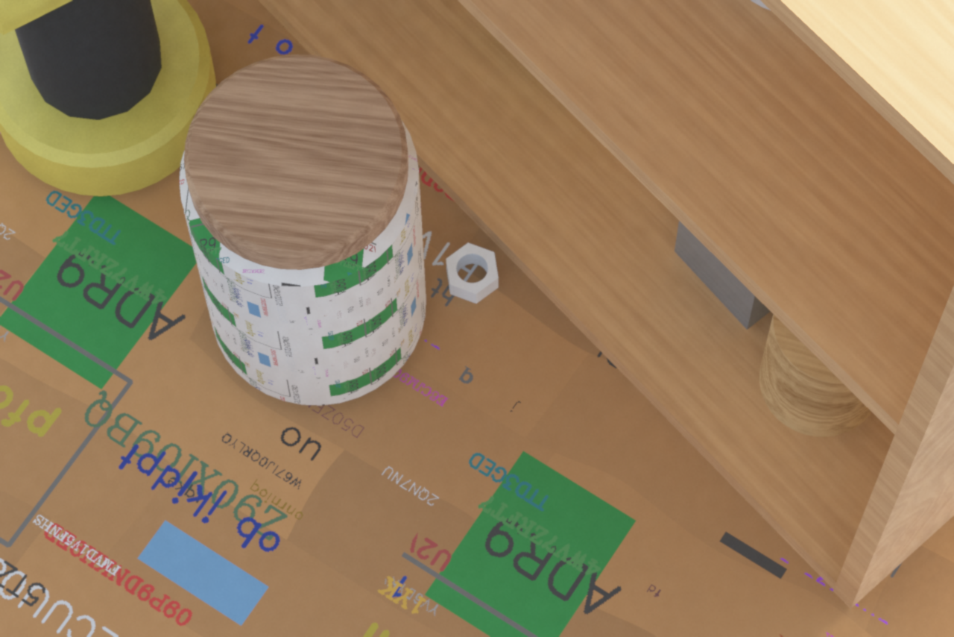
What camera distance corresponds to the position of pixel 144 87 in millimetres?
1111

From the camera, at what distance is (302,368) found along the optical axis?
1.063 meters

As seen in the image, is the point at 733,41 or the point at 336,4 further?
the point at 336,4

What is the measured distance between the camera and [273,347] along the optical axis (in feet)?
3.437

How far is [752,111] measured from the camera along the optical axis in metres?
0.947

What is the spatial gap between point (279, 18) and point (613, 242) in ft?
0.559

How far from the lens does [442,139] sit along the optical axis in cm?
113.9

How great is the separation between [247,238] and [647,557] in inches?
8.52

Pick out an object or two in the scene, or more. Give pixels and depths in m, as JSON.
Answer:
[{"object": "jar", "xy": [306, 227], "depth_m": 0.975}]

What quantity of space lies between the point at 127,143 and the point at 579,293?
0.613ft

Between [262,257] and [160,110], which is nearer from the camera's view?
[262,257]

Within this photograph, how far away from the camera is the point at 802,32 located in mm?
766

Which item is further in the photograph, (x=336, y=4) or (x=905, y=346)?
(x=336, y=4)

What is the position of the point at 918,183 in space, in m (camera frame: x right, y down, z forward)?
(0.146, -0.045, 0.937)

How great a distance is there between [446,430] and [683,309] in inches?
4.12

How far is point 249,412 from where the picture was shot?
1.106 meters

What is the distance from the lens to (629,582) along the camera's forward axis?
1079 millimetres

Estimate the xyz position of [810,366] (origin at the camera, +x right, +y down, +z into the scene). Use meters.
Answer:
(0.122, 0.018, 1.038)
